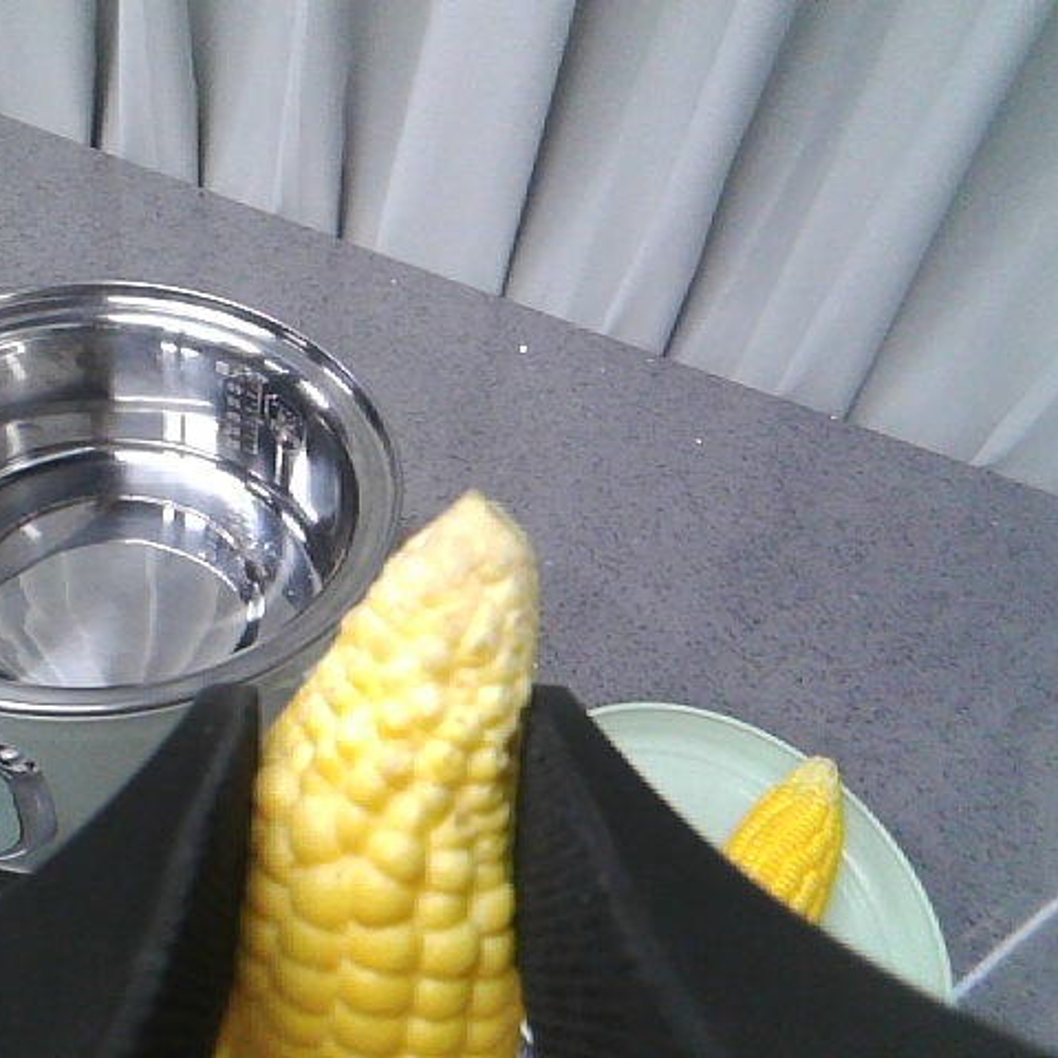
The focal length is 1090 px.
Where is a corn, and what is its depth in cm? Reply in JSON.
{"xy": [378, 904], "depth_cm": 8.9}
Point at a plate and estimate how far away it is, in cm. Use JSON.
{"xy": [710, 761], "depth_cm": 51.9}
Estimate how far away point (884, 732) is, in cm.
56.4
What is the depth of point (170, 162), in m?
0.841
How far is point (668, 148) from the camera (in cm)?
69.7
